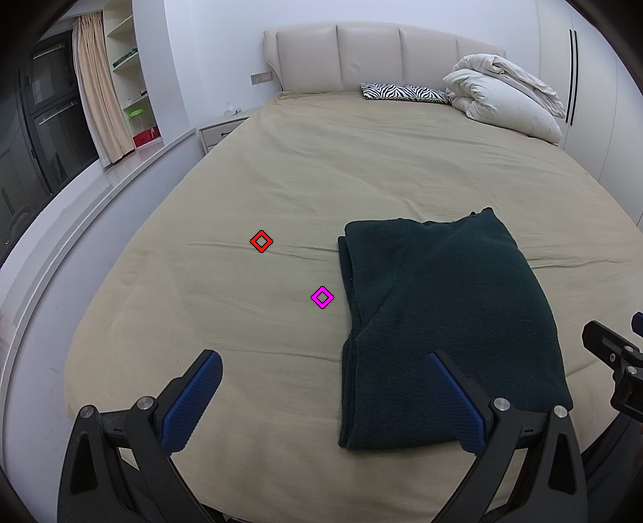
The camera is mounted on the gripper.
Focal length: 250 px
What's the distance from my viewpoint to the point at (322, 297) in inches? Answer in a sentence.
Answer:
The camera sees the point at (322, 297) at a depth of 10.0 in.
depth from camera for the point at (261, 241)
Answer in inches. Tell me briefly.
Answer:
The depth of the point at (261, 241) is 12.7 in.
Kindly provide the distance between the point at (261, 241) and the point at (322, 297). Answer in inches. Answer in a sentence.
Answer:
The segment joining the point at (261, 241) and the point at (322, 297) has a length of 4.9 in.
